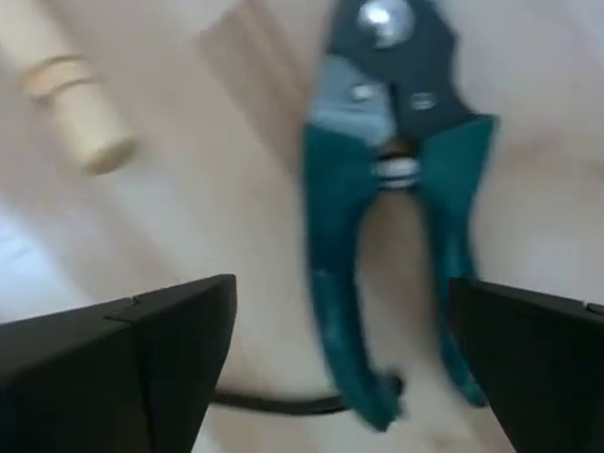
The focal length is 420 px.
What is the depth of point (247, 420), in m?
0.16
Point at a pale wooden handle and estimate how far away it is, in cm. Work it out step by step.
Pixel: (29, 44)
Opposite edges: (24, 87), (74, 49)
Size in the image = sqrt((74 - 24)^2 + (87 - 49)^2) = 63 px
Actual size ≈ 1.6 cm
Distance = focal length * actual size / size in the image = 420 * 1.6 / 63 = 10.7 cm
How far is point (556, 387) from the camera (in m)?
0.07
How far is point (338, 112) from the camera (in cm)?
10.5
